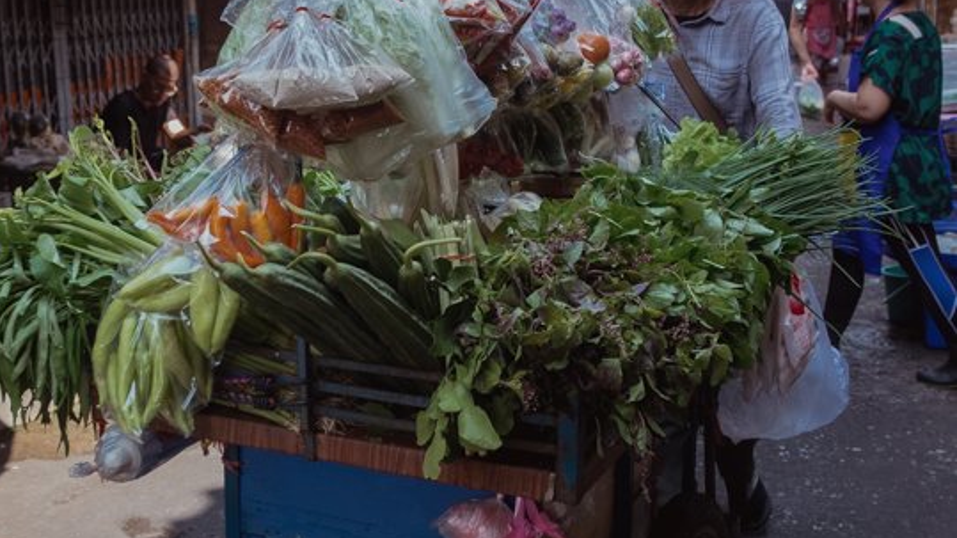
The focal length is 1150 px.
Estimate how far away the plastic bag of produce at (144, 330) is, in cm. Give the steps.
Edge pixels: (170, 247), (174, 431)
Real size: about 30.8 cm
Size in the image = sqrt((174 - 170)^2 + (431 - 247)^2) = 184 px
Depth = focal length * real size / size in the image = 1150 * 30.8 / 184 = 192.5 cm
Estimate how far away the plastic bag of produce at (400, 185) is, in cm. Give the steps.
Edge pixels: (349, 197), (460, 179)
Real size: about 20.0 cm
Size in the image = sqrt((460 - 349)^2 + (197 - 179)^2) = 112 px
Depth = focal length * real size / size in the image = 1150 * 20.0 / 112 = 205.4 cm
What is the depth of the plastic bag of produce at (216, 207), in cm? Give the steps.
Edge pixels: (149, 215), (302, 215)
Real size: about 27.5 cm
Size in the image = 302 - 149 = 153 px
Depth = focal length * real size / size in the image = 1150 * 27.5 / 153 = 206.7 cm
